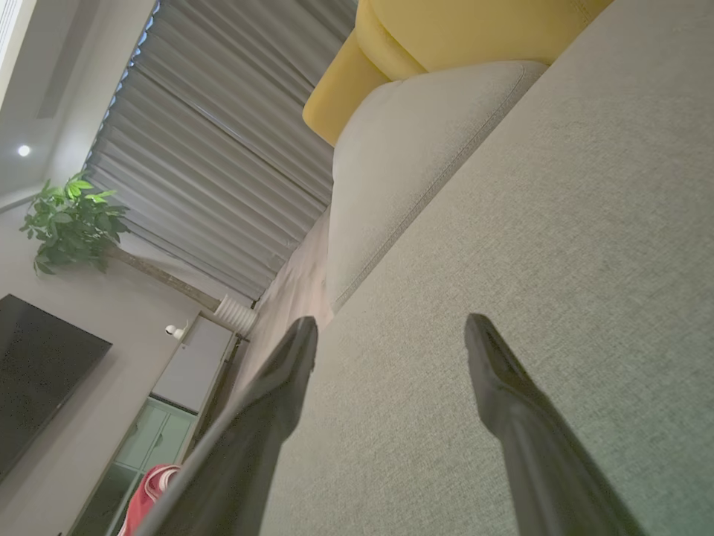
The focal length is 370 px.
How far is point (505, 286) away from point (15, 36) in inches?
139.50

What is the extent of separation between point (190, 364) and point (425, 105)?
2.514 meters

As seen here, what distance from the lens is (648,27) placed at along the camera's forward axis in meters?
0.261

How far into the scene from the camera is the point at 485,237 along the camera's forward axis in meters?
0.270

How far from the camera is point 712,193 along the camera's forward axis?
0.147 metres

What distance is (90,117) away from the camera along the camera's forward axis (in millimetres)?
3458

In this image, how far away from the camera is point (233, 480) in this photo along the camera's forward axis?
0.198 ft

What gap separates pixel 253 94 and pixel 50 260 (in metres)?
2.168

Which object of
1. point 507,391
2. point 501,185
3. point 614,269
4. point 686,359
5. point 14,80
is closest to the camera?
point 507,391

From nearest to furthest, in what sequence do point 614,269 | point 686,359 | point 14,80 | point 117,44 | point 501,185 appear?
point 686,359 < point 614,269 < point 501,185 < point 14,80 < point 117,44

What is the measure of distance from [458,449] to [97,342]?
3.168 meters

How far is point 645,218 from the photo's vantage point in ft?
0.550

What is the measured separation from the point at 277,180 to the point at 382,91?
2141 mm

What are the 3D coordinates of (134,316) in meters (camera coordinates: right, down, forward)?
(-1.850, 0.404, 3.145)

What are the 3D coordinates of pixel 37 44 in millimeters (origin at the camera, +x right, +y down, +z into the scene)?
(-2294, -1607, 2793)

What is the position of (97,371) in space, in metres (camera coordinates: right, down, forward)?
(-1.800, 0.723, 2.592)

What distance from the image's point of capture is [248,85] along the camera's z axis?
3469mm

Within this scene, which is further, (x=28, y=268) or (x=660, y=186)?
(x=28, y=268)

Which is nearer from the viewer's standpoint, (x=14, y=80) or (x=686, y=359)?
(x=686, y=359)

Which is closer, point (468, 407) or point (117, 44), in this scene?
point (468, 407)

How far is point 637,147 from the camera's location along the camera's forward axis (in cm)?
19.8

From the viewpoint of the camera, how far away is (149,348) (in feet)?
9.801

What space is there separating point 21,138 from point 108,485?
9.513ft
